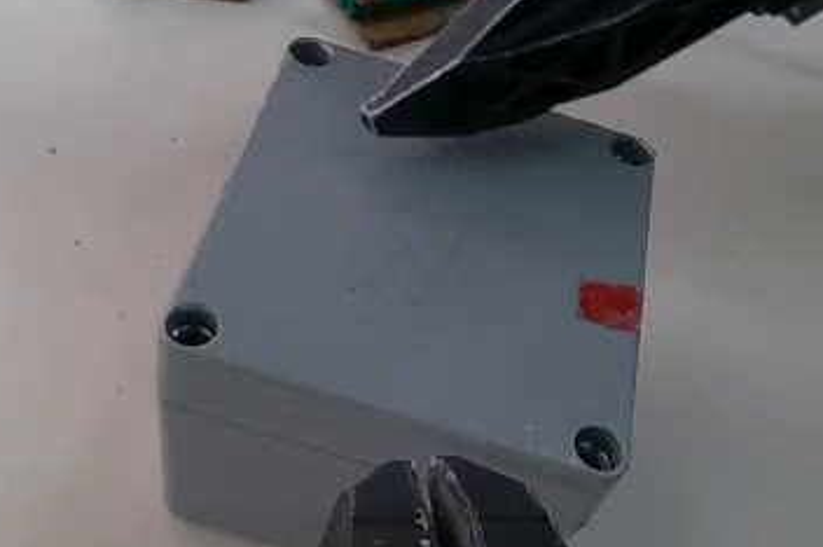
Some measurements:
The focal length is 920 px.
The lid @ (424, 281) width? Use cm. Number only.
6.8
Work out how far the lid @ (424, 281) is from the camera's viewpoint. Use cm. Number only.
14.1
